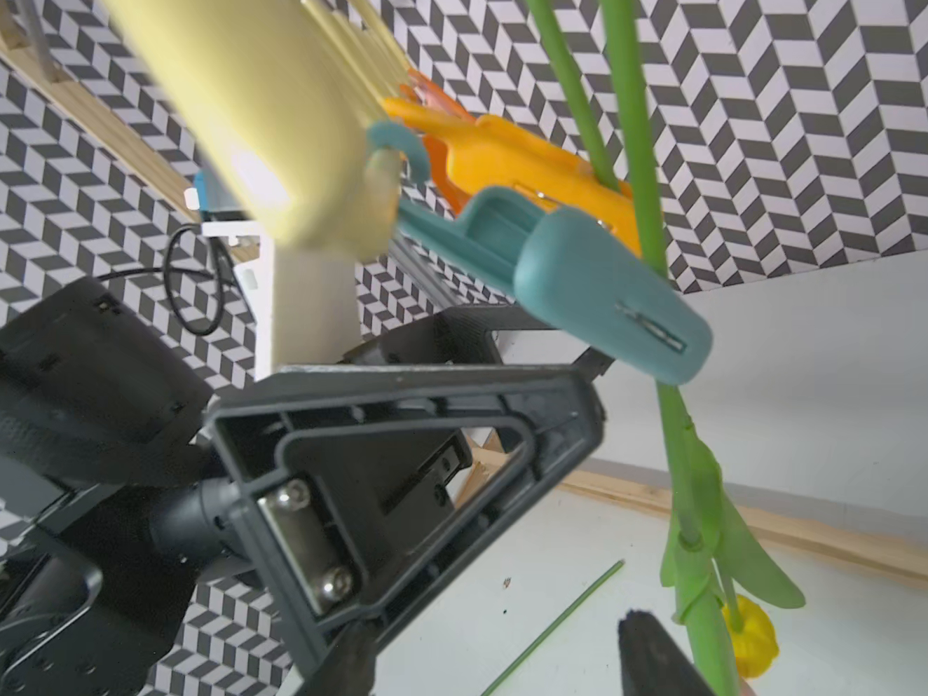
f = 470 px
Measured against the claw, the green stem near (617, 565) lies right.
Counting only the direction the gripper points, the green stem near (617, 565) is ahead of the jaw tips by 8.8 inches.
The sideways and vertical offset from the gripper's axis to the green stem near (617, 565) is 4.9 inches right and 9.1 inches down.
